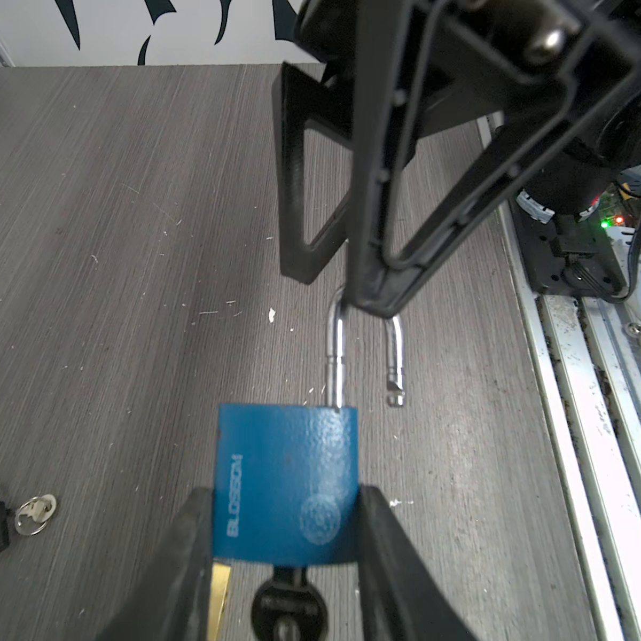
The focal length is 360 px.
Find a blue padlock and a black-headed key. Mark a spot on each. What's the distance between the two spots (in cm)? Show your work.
Blue padlock: pixel (287, 477), depth ≈ 8.8 cm
Black-headed key: pixel (289, 608), depth ≈ 8.5 cm
Difference across the image ≈ 2.8 cm
Depth difference = 8.8 - 8.5 = 0.3 cm
Straight-line distance = sqrt(difference across the image^2 + depth difference^2) = sqrt(2.8^2 + 0.3^2) = 2.8 cm
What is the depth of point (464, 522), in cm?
23.5
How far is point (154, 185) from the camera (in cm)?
40.9
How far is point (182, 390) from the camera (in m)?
0.289
